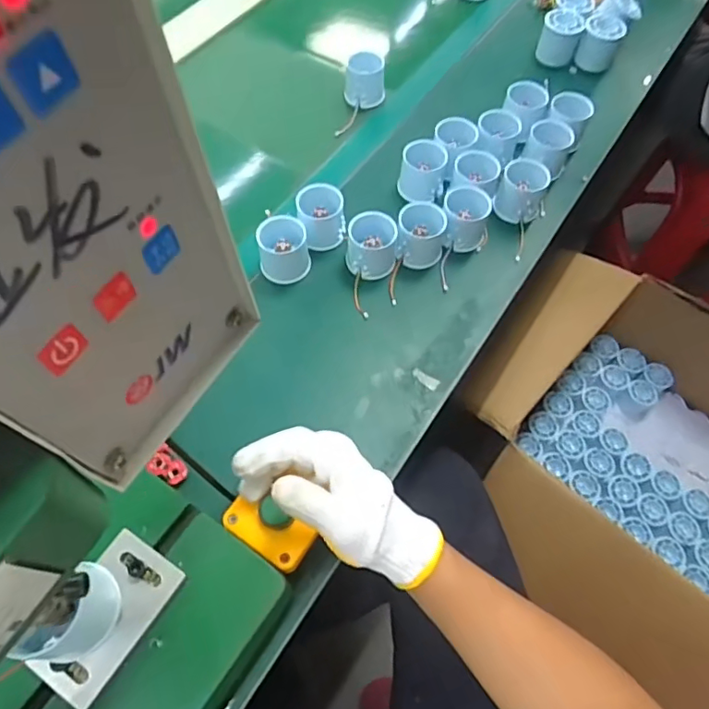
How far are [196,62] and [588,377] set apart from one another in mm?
906

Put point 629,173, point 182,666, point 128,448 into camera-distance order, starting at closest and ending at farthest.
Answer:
point 128,448, point 182,666, point 629,173

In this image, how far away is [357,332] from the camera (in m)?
0.58

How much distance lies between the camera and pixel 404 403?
1.759 ft

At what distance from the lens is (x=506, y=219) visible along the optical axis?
2.144ft

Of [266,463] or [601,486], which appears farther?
[601,486]

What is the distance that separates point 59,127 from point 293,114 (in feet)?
2.53

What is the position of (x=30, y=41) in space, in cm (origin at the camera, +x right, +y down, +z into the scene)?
(-5.8, -5.6, 9.7)

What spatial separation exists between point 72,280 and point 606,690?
0.47 metres

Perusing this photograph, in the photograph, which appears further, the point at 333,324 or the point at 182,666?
the point at 333,324

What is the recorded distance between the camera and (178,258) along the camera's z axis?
162 mm

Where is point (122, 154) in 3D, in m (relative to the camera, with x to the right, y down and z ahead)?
(-0.054, -0.046, 0.126)

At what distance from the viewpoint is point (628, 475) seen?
3.245 feet

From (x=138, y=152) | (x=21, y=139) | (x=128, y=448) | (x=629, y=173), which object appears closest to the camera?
(x=21, y=139)

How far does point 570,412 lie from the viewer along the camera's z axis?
3.464 ft

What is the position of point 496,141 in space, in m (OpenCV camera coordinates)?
(0.173, -0.259, 0.664)

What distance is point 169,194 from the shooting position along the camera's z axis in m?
0.15

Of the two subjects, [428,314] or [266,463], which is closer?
[266,463]

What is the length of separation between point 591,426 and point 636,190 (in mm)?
834

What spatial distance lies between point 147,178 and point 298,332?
463 millimetres

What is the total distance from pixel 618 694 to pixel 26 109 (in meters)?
0.51

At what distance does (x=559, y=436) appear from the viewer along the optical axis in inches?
40.67

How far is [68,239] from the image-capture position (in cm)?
12.5
